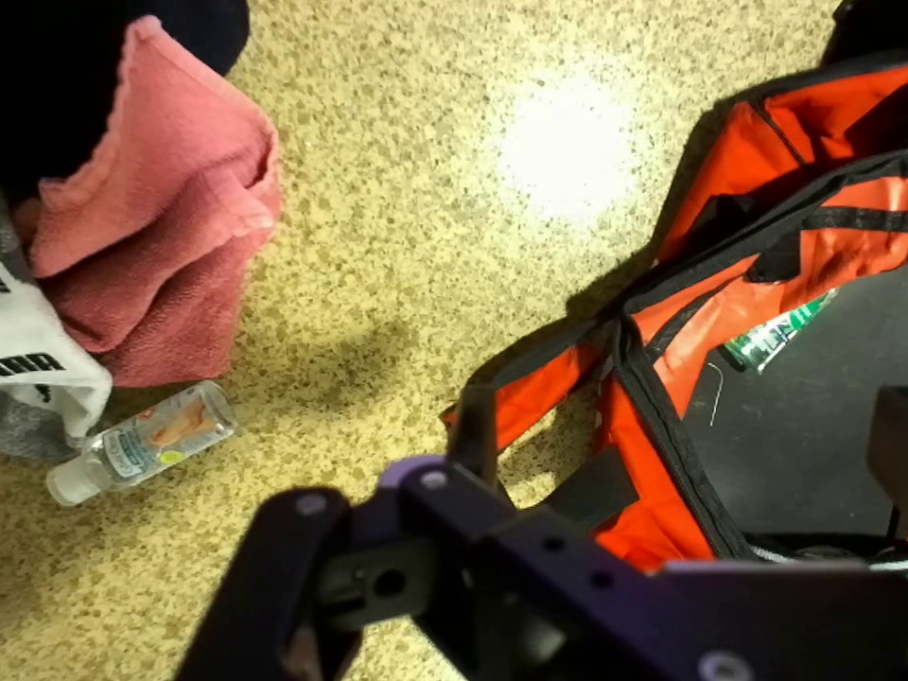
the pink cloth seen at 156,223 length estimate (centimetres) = 16.8
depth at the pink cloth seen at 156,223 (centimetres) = 34.8
